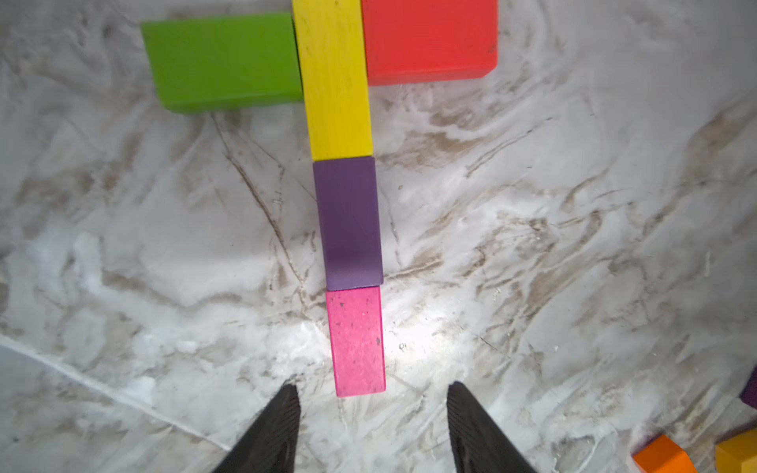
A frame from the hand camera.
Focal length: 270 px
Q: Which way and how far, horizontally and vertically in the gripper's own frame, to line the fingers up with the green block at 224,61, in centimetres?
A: 6.4 centimetres left / 10.2 centimetres up.
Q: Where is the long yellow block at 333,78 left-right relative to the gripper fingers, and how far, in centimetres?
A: 1.8 centimetres left.
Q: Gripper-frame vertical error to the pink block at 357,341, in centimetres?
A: 2.1 centimetres down.
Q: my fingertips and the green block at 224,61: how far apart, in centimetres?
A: 14.0 centimetres.
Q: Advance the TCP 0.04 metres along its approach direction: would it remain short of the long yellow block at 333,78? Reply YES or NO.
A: YES.
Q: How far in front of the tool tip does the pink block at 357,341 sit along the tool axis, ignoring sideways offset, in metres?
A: 0.045 metres.
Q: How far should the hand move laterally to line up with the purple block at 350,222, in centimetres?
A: 1.2 centimetres left.
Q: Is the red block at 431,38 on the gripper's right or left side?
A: Right.
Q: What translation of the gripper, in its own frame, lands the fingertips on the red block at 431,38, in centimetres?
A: 2.6 centimetres right / 11.1 centimetres up / 8.2 centimetres forward.
